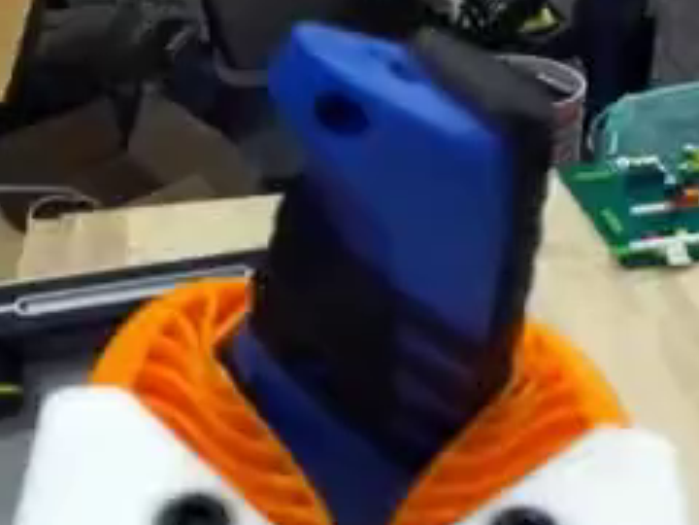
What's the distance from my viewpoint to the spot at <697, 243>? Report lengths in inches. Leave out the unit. 32.5
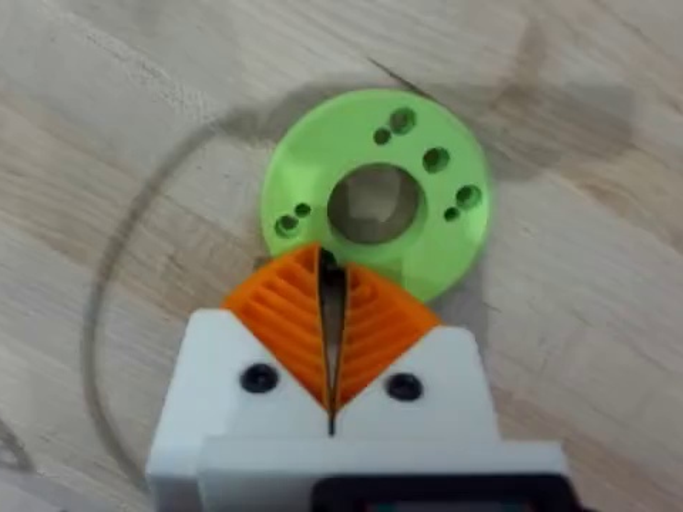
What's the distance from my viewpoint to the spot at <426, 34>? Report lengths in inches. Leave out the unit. 8.1
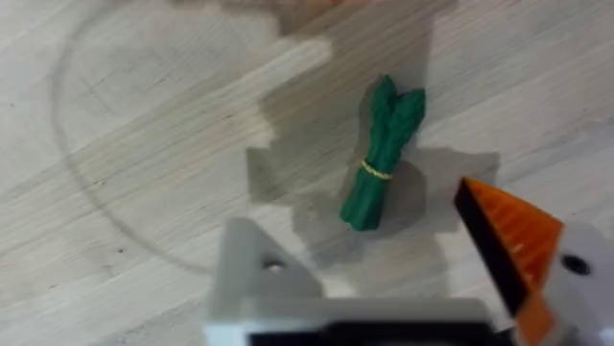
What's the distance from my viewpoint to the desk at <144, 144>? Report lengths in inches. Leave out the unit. 9.0
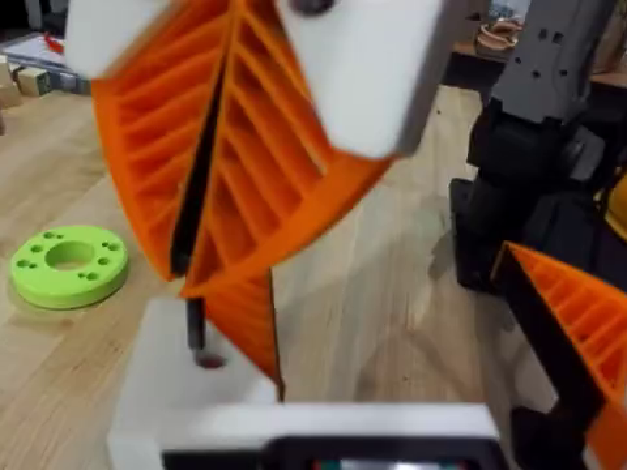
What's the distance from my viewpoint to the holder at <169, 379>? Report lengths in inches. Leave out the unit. 3.9
